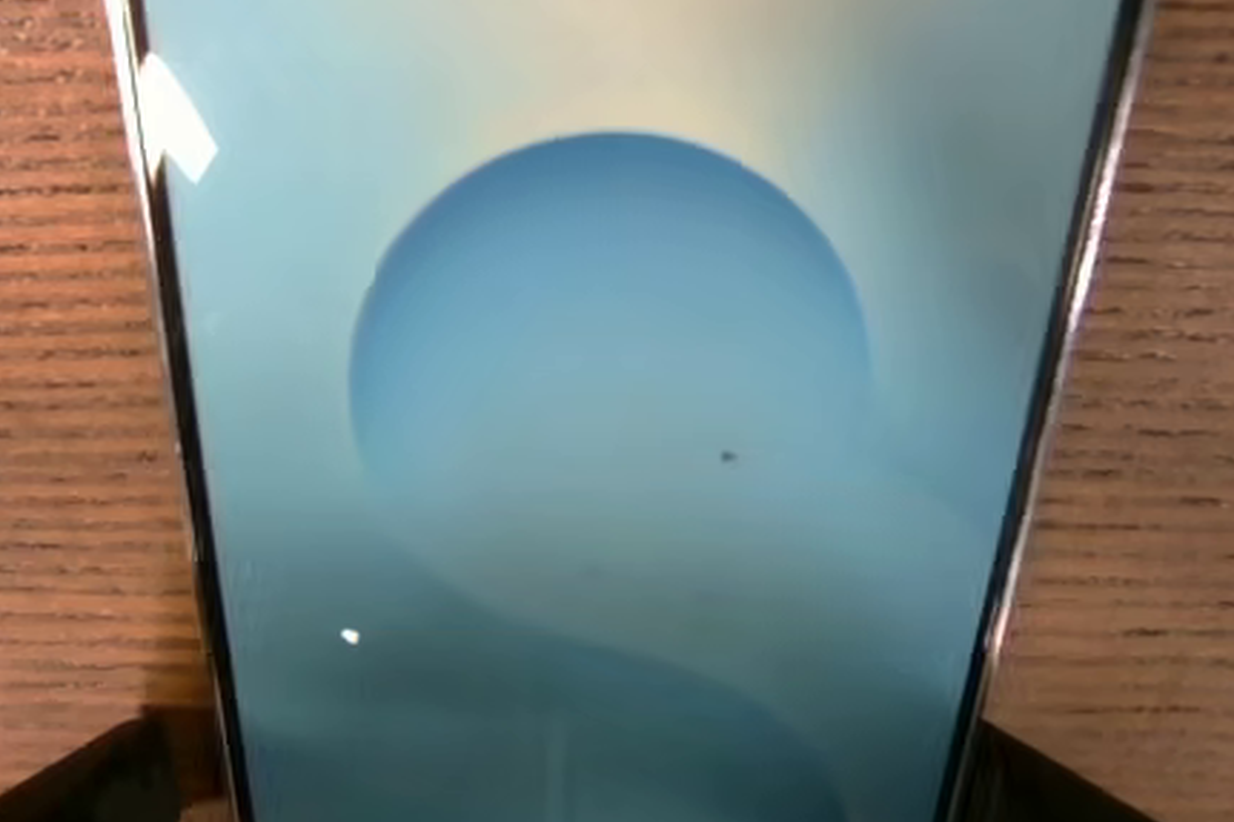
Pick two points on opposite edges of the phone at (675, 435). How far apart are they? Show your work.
Actual size ≈ 7.3 cm
Edge pixels: (181, 435), (1043, 435)
Size in the image = 1043 - 181 = 862 px
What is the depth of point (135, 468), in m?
0.087
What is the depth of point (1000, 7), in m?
0.066
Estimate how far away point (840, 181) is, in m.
0.069
